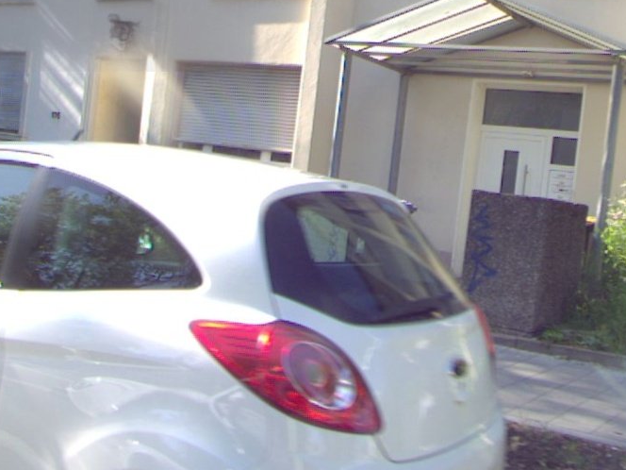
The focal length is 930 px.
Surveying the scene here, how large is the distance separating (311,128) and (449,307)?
11.6m

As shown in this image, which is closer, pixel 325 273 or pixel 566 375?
pixel 325 273

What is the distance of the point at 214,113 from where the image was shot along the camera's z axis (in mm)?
15697

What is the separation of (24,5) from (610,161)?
1329 centimetres

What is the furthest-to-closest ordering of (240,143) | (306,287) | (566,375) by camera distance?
(240,143) > (566,375) > (306,287)

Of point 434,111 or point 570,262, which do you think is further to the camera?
point 434,111

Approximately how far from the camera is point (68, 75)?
736 inches

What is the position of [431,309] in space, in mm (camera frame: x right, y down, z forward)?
(363, 216, 2829)

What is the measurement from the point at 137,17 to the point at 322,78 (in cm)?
510

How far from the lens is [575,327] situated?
9.35 m

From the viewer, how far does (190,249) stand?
2.68 meters

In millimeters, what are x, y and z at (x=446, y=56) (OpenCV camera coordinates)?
(2032, -2607, 13941)

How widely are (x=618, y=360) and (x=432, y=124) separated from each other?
644 cm

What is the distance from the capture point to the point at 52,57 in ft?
62.1

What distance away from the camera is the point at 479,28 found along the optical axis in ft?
42.1

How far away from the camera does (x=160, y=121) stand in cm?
1597

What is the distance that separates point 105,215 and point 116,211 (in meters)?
0.07

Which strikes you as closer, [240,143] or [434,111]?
[434,111]

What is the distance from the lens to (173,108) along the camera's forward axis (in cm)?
1598

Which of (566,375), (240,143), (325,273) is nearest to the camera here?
(325,273)

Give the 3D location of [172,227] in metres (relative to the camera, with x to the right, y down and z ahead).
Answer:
(-0.41, -0.02, 2.73)

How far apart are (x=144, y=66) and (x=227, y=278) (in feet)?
57.5

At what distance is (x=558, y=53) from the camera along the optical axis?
13.0 metres
